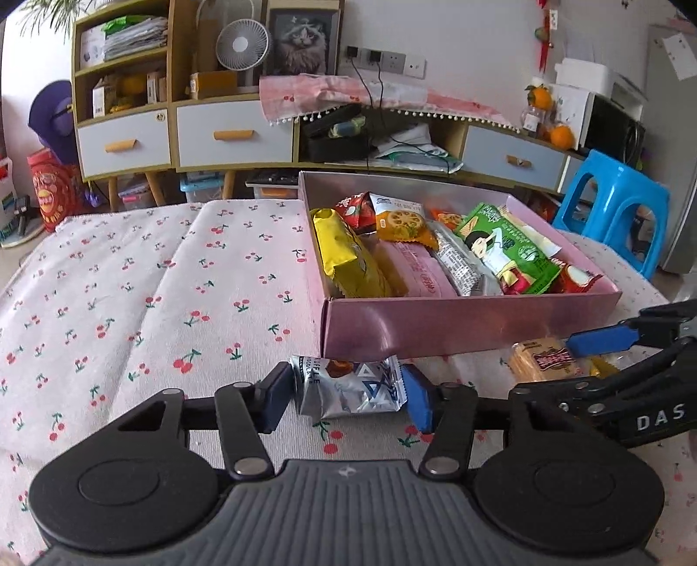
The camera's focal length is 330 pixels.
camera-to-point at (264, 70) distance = 35.4 inches.
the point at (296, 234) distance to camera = 11.0 inches.
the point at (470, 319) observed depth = 6.7 inches.
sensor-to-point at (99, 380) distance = 5.5 inches.
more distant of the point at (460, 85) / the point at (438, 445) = The point at (460, 85).
